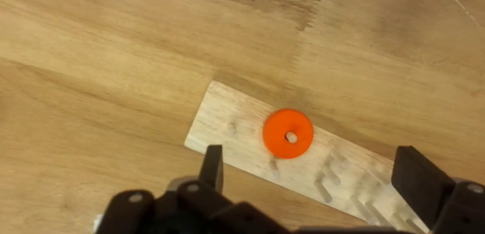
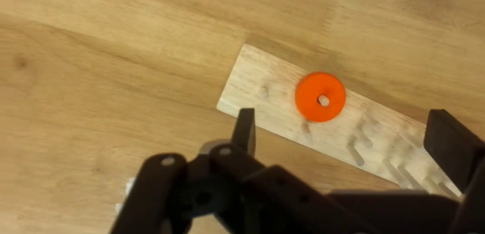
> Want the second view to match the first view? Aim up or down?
Up
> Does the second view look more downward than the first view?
Yes
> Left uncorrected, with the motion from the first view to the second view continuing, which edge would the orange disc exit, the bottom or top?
Top
